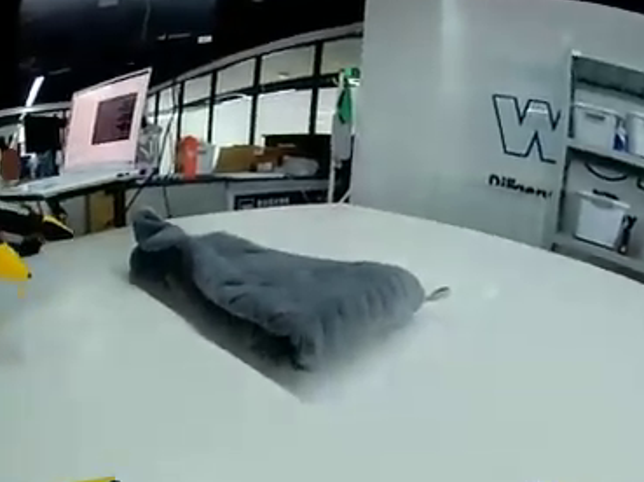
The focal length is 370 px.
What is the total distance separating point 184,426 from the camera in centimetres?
19.1

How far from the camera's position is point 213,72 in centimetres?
504.8

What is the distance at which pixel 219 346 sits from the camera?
293 mm

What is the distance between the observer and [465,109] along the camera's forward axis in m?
2.447

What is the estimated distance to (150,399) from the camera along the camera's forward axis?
215 millimetres

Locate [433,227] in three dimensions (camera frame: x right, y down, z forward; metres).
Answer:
(0.320, -0.045, 1.032)

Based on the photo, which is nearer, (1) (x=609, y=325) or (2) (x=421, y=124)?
(1) (x=609, y=325)

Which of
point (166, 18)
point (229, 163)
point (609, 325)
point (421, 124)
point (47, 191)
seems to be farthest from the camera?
point (229, 163)

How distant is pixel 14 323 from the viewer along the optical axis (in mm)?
296

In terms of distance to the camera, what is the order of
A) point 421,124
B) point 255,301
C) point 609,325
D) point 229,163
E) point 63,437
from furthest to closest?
point 229,163 → point 421,124 → point 609,325 → point 255,301 → point 63,437

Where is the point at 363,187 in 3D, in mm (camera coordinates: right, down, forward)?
(338, -442, 2989)

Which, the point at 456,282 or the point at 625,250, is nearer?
the point at 456,282

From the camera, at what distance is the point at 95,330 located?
301 millimetres

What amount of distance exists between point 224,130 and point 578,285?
16.632ft

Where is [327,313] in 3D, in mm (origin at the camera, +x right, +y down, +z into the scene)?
(4, 55, 277)

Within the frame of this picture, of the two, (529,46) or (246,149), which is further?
(246,149)

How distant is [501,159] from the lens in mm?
2324

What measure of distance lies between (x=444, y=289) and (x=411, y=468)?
30.4cm

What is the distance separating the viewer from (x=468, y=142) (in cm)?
246.5

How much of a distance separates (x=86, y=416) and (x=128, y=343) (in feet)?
0.343

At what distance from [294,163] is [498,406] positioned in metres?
2.868

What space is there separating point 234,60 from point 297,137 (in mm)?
1868

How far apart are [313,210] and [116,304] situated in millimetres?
826
